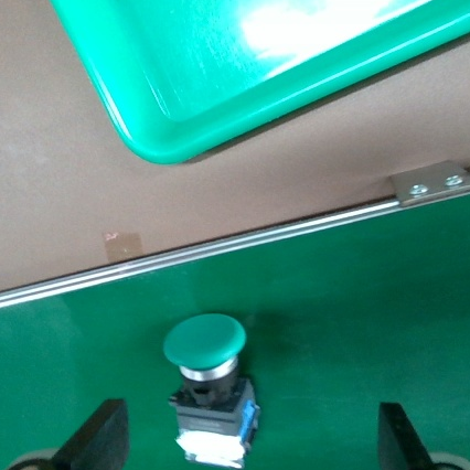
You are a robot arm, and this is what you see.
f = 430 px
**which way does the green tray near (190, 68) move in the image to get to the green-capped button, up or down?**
down

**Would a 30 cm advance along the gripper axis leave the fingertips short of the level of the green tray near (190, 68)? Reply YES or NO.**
NO

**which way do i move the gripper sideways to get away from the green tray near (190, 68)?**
right

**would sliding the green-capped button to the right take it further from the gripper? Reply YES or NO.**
NO

